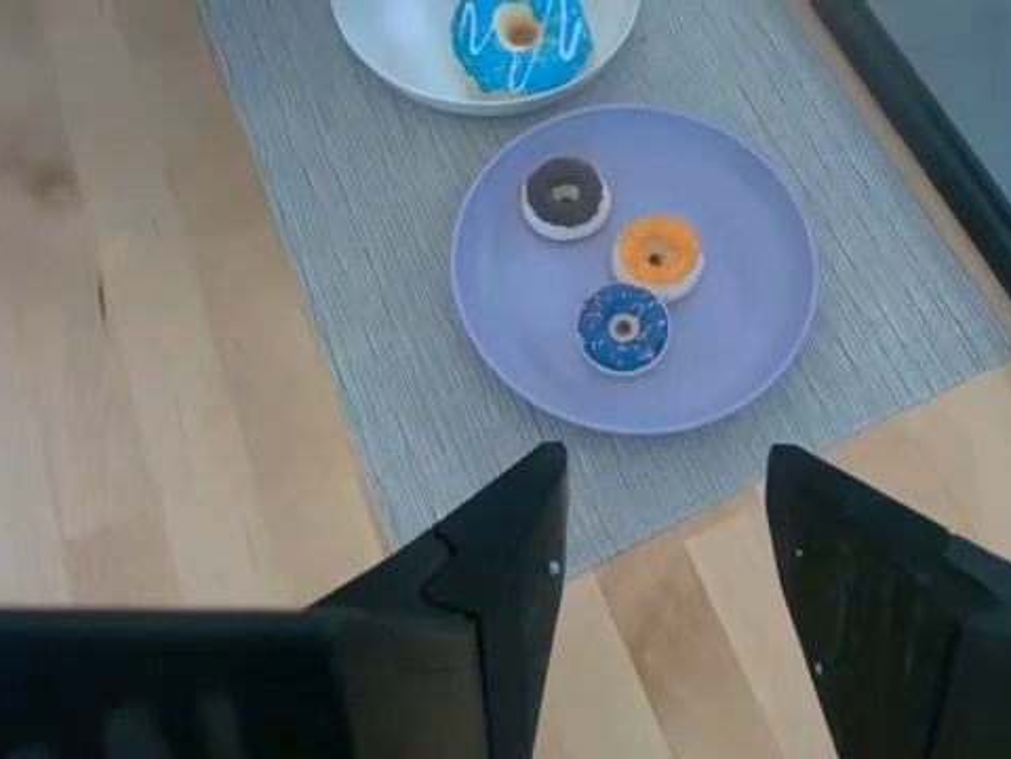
The lilac plate at 677,169: how wide in inches? A rough figure will do.
8 inches, roughly.
Determine the physical width of the blue donut at 626,317. Use inches. A rough figure will do.
My estimate is 2 inches.
gripper aperture needed for the chocolate-iced donut at 565,192 in inches? A rough figure will do.
About 2 inches across.
